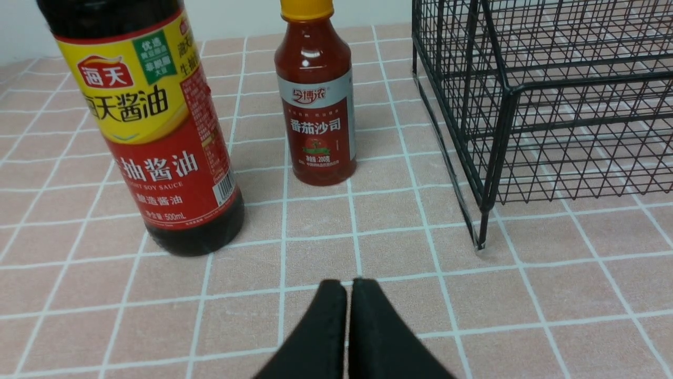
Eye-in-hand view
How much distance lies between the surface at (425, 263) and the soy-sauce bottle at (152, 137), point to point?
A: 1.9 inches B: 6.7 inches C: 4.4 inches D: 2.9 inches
B: 6.7 inches
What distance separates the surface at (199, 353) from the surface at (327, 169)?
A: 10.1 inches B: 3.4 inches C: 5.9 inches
C: 5.9 inches
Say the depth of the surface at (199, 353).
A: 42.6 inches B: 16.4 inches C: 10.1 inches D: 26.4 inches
C: 10.1 inches
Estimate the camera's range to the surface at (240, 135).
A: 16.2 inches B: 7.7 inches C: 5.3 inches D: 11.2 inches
A: 16.2 inches
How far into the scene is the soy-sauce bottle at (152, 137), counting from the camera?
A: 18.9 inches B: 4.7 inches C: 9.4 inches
C: 9.4 inches
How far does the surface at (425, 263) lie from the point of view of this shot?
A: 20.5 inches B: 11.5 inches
B: 11.5 inches
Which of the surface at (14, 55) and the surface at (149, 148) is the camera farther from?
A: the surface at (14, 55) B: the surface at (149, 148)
A: the surface at (14, 55)
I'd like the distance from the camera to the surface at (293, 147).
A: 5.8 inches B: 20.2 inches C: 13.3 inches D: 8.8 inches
C: 13.3 inches
